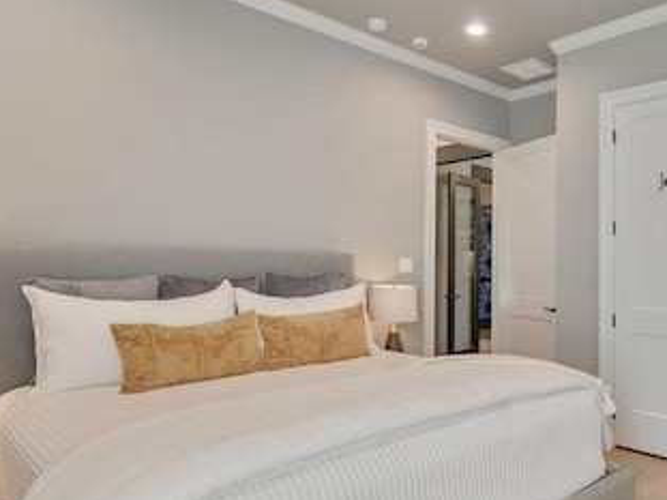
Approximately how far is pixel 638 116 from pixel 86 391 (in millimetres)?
3206

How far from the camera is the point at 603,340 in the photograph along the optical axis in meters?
3.37

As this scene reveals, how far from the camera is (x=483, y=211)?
579 cm

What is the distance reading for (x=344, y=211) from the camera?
3.82 m

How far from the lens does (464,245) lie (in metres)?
5.70

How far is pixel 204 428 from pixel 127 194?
1.89 meters

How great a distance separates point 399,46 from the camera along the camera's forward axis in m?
4.01

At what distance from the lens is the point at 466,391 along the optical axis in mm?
1716

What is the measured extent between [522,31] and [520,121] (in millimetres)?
1298

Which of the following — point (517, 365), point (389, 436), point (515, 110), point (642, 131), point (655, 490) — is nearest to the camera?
point (389, 436)

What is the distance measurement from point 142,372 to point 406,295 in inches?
67.7

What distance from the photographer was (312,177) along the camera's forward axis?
370 cm

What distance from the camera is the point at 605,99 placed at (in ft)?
11.1

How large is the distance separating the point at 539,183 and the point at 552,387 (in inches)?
105

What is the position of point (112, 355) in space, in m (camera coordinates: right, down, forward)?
(-0.83, 0.42, 2.50)

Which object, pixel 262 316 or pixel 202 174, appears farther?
pixel 202 174

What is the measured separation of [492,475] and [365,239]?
2.40m

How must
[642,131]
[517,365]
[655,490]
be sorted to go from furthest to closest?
[642,131] > [655,490] > [517,365]

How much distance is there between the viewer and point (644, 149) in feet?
10.4

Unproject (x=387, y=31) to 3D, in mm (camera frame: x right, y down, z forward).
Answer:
(386, -1431, 3772)

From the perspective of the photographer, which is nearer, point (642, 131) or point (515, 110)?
point (642, 131)

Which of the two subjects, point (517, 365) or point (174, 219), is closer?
point (517, 365)

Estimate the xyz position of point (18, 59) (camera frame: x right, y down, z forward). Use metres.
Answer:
(-1.31, -0.83, 2.88)
